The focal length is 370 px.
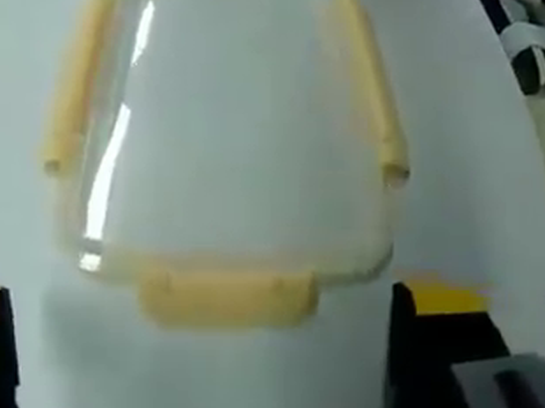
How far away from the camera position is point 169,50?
0.17 m

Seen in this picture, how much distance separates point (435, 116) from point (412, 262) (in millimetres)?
79

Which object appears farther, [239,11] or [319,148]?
[239,11]

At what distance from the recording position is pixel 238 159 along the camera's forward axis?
160mm

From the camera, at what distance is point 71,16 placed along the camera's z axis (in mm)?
174

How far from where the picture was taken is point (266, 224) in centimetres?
15.2

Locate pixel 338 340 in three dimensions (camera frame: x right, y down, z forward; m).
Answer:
(0.028, 0.056, 0.142)

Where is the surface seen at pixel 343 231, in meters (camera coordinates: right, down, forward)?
(0.030, 0.012, 0.156)

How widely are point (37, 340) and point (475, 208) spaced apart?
206 millimetres

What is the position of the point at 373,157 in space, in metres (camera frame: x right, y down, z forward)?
(0.047, -0.020, 0.168)

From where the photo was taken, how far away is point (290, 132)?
0.17m

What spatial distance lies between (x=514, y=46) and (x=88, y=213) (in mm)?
631

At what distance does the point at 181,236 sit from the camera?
0.478ft

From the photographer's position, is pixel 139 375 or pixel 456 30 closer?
pixel 139 375

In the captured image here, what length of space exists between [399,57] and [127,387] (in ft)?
0.69

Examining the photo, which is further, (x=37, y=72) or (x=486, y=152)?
(x=486, y=152)

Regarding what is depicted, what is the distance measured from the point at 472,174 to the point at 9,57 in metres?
0.26

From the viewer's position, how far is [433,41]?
203 millimetres

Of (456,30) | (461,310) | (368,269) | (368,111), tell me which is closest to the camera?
(461,310)

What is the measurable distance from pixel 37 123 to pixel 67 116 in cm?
2.2

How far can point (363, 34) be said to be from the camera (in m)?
0.19

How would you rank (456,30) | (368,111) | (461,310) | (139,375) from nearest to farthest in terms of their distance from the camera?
(461,310), (139,375), (368,111), (456,30)

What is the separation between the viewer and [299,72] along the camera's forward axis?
178 mm
